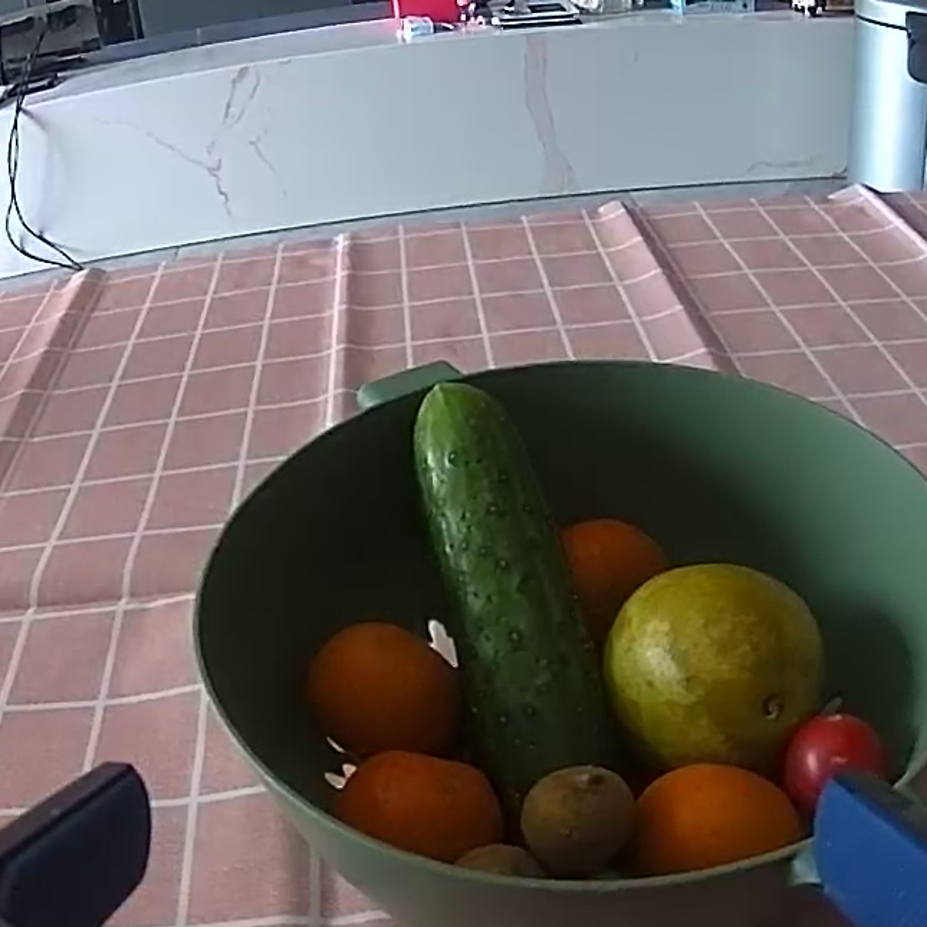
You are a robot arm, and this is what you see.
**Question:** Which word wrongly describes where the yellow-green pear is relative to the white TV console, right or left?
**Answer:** left

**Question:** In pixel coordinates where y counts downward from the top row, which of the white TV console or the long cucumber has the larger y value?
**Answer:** the long cucumber

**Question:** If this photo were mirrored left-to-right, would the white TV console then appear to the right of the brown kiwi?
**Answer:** yes

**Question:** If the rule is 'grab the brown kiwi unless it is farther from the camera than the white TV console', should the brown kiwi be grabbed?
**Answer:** yes

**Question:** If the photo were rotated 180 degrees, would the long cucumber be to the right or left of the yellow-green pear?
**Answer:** right

